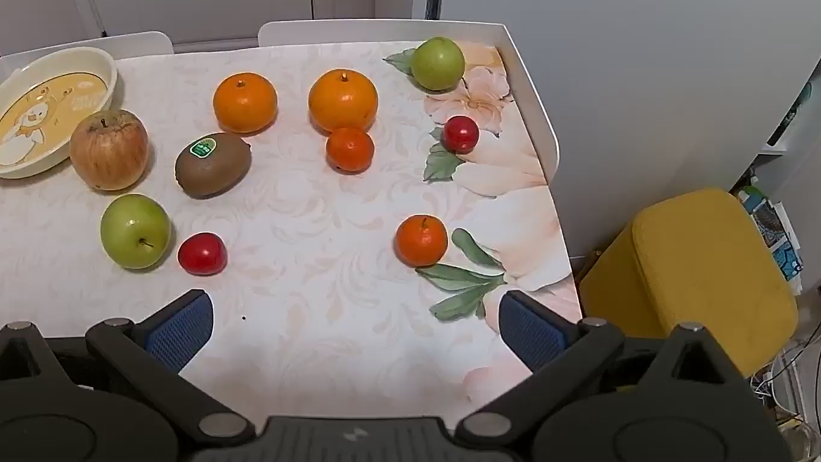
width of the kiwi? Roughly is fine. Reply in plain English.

It's about 6 centimeters across.

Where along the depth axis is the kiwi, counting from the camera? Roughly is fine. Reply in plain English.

Close to 34 centimeters.

